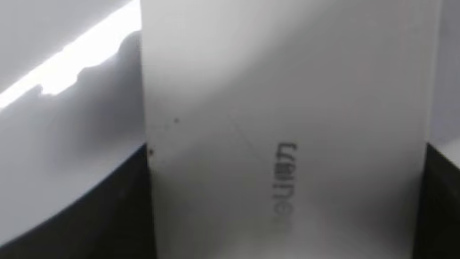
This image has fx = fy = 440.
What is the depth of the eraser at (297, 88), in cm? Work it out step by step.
Physical size ≈ 6.1 cm
Edges: (143, 88), (431, 88)
Size in the image = 431 - 143 = 288 px
Distance = focal length × physical size / size in the image = 440 × 6.1 / 288 = 9.3 cm
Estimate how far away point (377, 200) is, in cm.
9.8
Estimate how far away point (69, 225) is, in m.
0.076
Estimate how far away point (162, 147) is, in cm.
9.5
